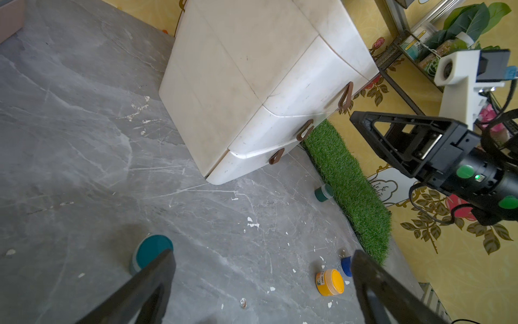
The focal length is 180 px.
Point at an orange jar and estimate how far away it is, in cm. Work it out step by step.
Location: (330, 281)
Edges: (317, 286), (342, 279)
Span in pixels = sqrt((342 - 317)^2 + (286 - 279)^2) = 26 px
Physical span: about 4.4 cm
Distance from the camera = focal length * physical span / span in pixels = 180 * 4.4 / 26 = 30.5 cm
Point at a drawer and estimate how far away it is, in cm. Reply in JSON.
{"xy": [236, 164], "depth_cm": 25.4}
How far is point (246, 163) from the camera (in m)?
0.276
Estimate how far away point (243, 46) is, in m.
0.191
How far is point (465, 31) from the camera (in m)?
0.527
